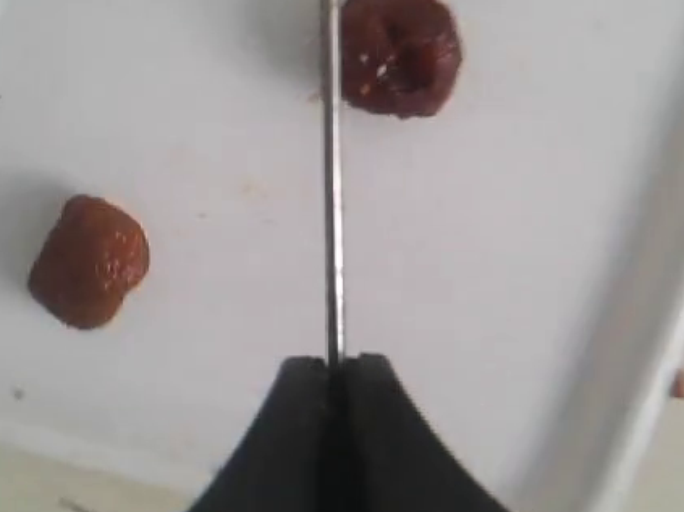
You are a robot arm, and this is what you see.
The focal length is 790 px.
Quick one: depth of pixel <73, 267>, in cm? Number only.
18.1
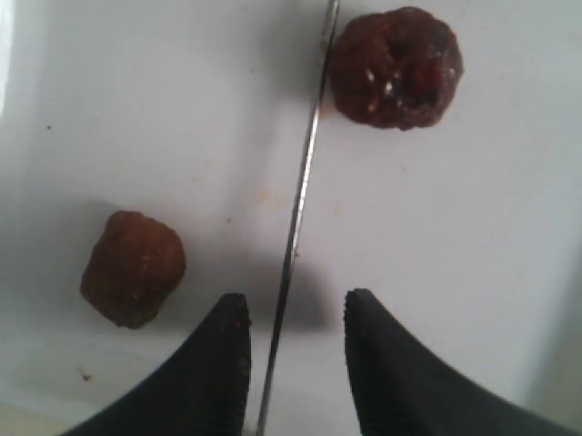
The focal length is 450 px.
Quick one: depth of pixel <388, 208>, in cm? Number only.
12.6
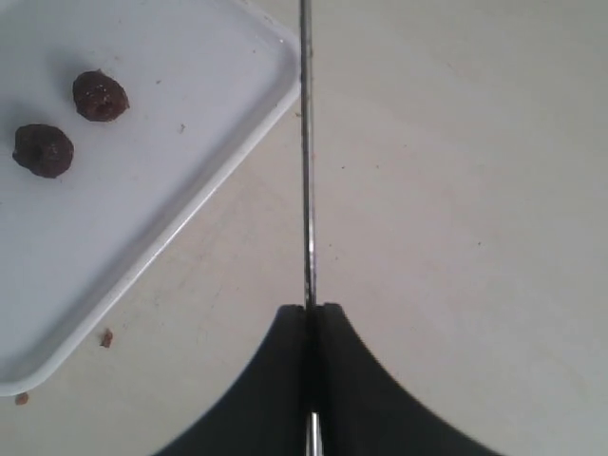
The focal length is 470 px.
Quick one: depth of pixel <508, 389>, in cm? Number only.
25.3
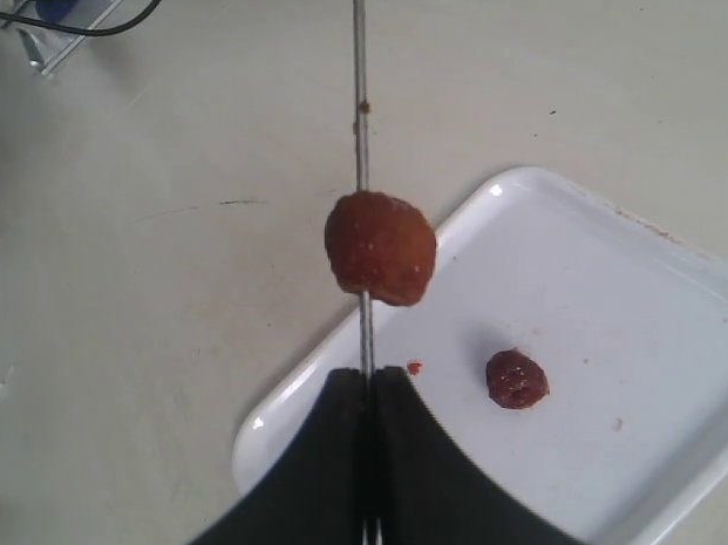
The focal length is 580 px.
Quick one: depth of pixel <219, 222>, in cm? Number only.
51.7
